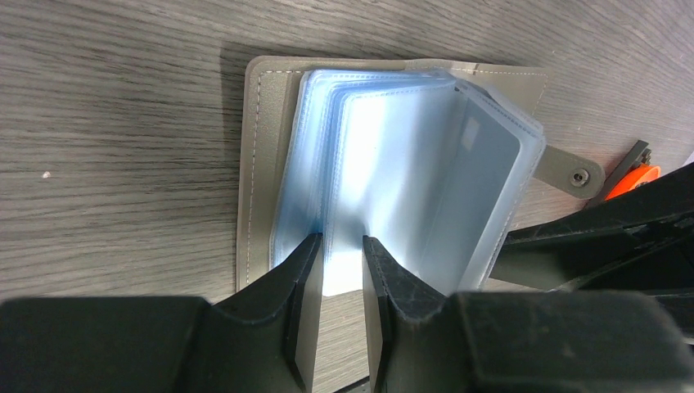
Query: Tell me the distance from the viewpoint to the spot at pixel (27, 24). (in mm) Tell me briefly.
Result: In camera coordinates, the spot at pixel (27, 24) has a depth of 73 mm.
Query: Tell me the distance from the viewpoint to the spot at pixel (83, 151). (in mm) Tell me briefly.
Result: In camera coordinates, the spot at pixel (83, 151) has a depth of 90 mm.
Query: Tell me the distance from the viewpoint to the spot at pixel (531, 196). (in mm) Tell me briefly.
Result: In camera coordinates, the spot at pixel (531, 196) has a depth of 278 mm.
